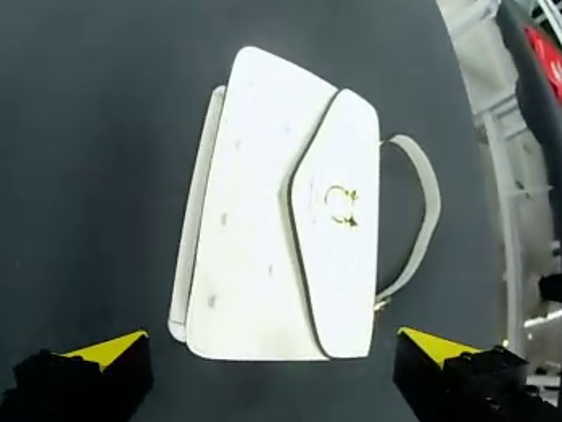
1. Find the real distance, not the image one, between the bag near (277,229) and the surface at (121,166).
Roughly 122 mm
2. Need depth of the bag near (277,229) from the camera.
Roughly 197 mm
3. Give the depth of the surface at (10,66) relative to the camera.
Roughly 197 mm
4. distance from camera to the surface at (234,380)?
Roughly 220 mm
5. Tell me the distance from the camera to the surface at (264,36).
Roughly 305 mm
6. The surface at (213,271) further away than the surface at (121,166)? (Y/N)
N
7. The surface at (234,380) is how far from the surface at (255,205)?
Roughly 127 mm
